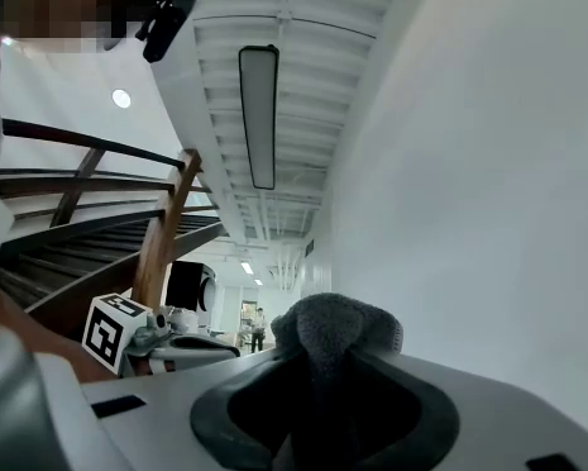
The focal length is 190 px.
> Camera-to-point at [261, 81] range? Tell me briefly.
Estimated at 0.97 m.
> Checking: how far is the point at [319, 242] from the point at [321, 153]? Tell me briefly.
I'd say 0.94 m.
> If I'm looking through this camera, how far away is the point at [312, 241]? Tell me briefly.
2.06 m, roughly.
> Estimate the true distance between the point at [312, 241] and the point at [206, 315]. Tell me briefly.
2.05 m or so.
> Is the camera closer to the point at [165, 174] than to the point at [206, 315]? True or false?
false
> If you measured from the camera, would the point at [302, 174] or the point at [319, 242] be closer? Tell me briefly.
It looks like the point at [319, 242] is nearer.
> How far into the scene is the point at [321, 153], counting from the camera? Tell me briefly.
About 1.92 m from the camera.
> If I drew a straight line from the point at [302, 174] to the point at [261, 81], how long would it be? Tell me briefly.
Straight line: 1.31 m.
